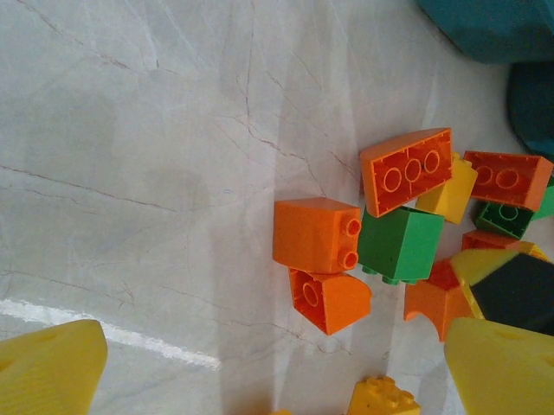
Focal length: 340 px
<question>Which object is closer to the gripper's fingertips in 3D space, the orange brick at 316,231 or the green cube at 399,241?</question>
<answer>the orange brick</answer>
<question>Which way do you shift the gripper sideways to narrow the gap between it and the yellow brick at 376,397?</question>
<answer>right</answer>
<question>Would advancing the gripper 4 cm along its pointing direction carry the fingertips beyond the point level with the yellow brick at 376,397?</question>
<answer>no</answer>
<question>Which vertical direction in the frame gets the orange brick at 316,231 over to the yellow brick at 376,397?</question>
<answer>down</answer>
